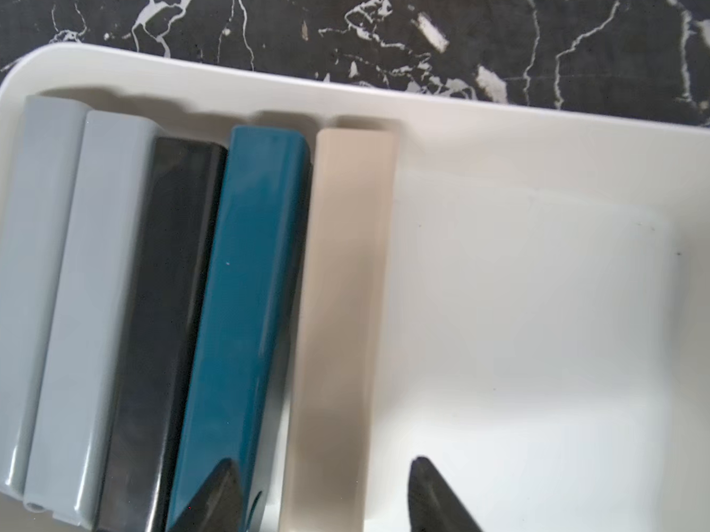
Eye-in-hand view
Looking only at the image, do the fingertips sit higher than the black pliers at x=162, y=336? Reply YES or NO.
NO
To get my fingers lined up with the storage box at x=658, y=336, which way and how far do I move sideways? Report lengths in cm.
12.3 centimetres right
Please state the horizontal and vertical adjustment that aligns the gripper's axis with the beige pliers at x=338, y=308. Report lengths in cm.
0.3 centimetres right, then 2.9 centimetres up
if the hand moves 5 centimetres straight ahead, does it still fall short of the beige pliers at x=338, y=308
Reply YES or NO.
NO
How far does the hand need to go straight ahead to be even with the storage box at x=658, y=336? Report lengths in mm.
about 48 millimetres
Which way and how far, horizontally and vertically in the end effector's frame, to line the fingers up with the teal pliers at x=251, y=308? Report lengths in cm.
2.5 centimetres left, then 2.7 centimetres up
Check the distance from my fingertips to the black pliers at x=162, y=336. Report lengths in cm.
about 6.7 centimetres
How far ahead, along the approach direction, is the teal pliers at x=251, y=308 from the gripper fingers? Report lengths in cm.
about 3.4 centimetres
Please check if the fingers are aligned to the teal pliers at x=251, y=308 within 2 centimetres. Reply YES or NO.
NO
